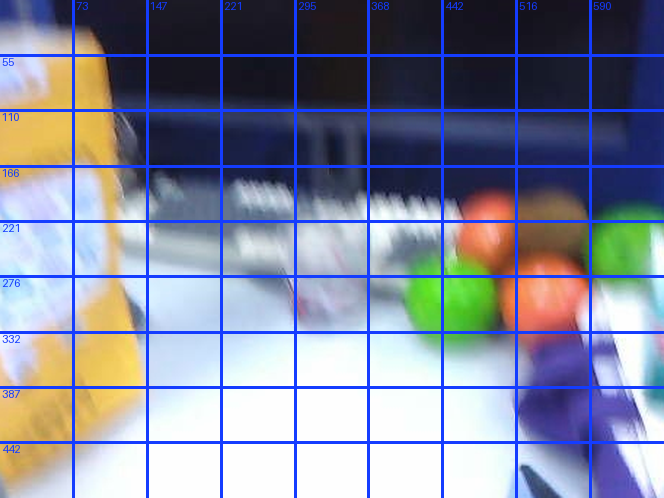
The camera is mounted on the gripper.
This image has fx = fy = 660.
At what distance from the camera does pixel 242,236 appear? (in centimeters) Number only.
73.8
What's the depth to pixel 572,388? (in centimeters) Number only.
45.0
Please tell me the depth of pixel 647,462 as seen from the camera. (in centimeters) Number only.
37.4
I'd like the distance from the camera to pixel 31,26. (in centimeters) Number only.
95.3
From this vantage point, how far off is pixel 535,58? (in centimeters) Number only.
57.2
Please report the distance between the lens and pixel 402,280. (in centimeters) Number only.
64.3
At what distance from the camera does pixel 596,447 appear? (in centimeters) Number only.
40.4
